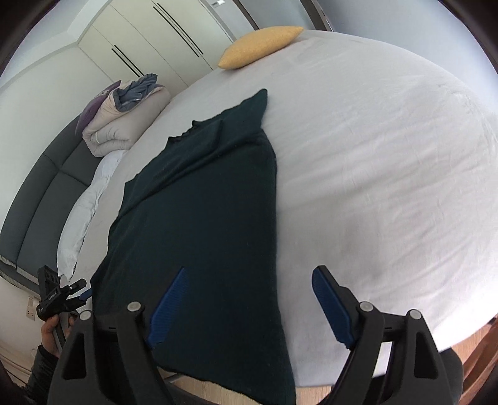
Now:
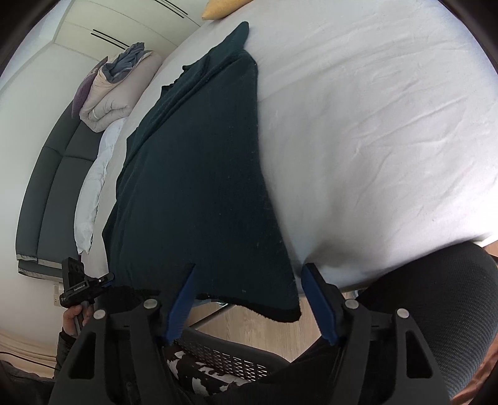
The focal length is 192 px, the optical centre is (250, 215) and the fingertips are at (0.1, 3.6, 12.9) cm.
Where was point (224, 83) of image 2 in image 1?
[239, 173]
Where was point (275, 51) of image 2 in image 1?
[296, 144]
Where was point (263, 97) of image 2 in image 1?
[281, 209]
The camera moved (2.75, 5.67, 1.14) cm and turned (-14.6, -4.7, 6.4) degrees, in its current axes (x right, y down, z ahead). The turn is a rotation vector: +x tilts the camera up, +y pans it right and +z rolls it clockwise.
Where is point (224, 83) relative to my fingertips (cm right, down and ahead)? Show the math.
Match in image 1: (239, 173)
Lens distortion: too large to triangulate
Depth by eye ≈ 19.5 cm
Right of the camera ≈ -3.1 cm
Down from the camera ≈ -16.2 cm
From the fingertips = (right, down, depth) − fingertips = (-3.1, -16.2, 19.5) − (0.1, 3.6, 12.9) = (-3.2, -19.8, 6.6) cm
Is that point where the fingertips would close? no
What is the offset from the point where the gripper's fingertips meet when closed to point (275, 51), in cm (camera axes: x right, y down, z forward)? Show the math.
Match in image 1: (296, 144)
Lens distortion: too large to triangulate
Depth by eye ≈ 15.5 cm
Right of the camera ≈ 2.9 cm
Down from the camera ≈ -18.4 cm
From the fingertips = (right, down, depth) − fingertips = (2.9, -18.4, 15.5) − (0.1, 3.6, 12.9) = (2.8, -22.0, 2.6) cm
Is that point where the fingertips would close? no
